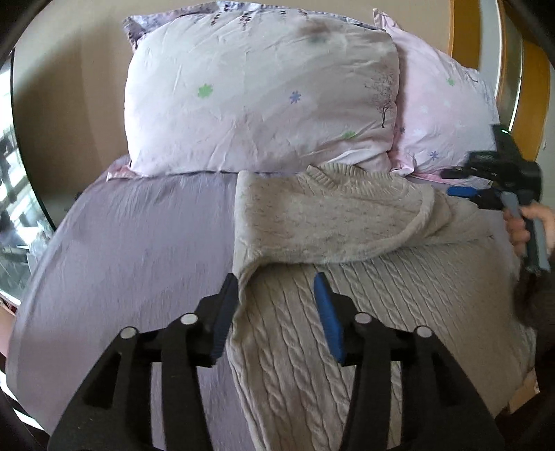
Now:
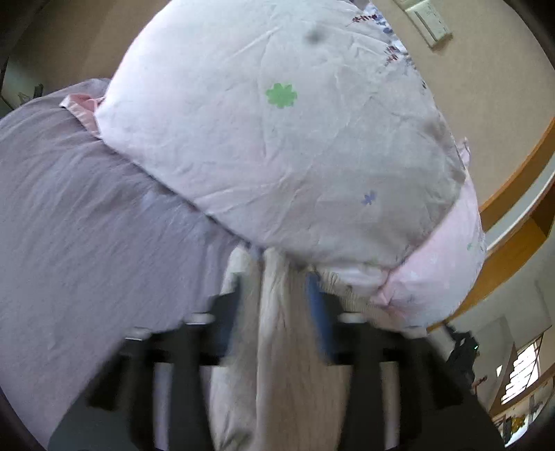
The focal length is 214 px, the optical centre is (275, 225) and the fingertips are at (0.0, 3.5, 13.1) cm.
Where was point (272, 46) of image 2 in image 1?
[185, 74]
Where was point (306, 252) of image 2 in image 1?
[290, 154]
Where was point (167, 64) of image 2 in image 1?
[150, 118]
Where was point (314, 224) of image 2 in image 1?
[276, 134]
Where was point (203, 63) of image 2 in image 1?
[163, 105]
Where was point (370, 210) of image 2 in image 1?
[304, 103]
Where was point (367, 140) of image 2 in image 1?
[263, 72]
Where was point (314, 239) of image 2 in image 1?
[286, 143]
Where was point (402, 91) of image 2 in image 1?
[265, 31]
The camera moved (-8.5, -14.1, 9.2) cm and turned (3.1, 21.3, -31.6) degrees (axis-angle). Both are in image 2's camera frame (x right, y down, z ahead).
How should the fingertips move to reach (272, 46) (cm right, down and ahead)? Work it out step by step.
Match in image 1: (185, 74)
Lens distortion: noticeable, but triangulation still works here
Without the rotation = (185, 74) rotated by (-3.1, -21.3, 31.6) degrees = (195, 18)
Parallax in x = 195 - 272 = -77 px
Pixels from centre = 195 - 275 = -80 px
Depth = (focal length * move right - pixels from centre * move ahead) / parallax = (214 * (-8.5) - (-80) * 9.2) / (-77) = (-1819 - (-736)) / (-77) = -1083 / (-77) = 14.1 cm
Right of the camera: about -0.2 cm
Down from the camera: about -15.9 cm
Offset = (right, down, depth) - fingertips = (-0.2, -15.9, 14.1) - (0.0, 3.5, 13.1) = (-0.2, -19.4, 1.0) cm
Would the fingertips close on that exact spot? no
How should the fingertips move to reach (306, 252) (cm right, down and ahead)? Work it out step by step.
Match in image 1: (290, 154)
Lens distortion: small
Without the rotation = (290, 154) rotated by (-3.1, -21.3, 31.6) degrees = (246, 162)
Parallax in y = 162 - 252 = -90 px
Pixels from centre = 162 - 225 = -63 px
Depth = (focal length * move down - pixels from centre * move ahead) / parallax = (214 * (-14.1) - (-63) * 9.2) / (-90) = (-3017.4 - (-579.6)) / (-90) = -2437.8 / (-90) = 27.1 cm
Right of the camera = (x - centre x) * depth / focal length = (306 - 275) * 27.1 / 214 = 3.9 cm
Down from the camera = (y - centre y) * depth / focal length = (252 - 225) * 27.1 / 214 = 3.4 cm
Offset = (right, down, depth) - fingertips = (3.9, 3.4, 27.1) - (0.0, 3.5, 13.1) = (3.9, -0.1, 14.0) cm
Would the fingertips close on that exact spot? no
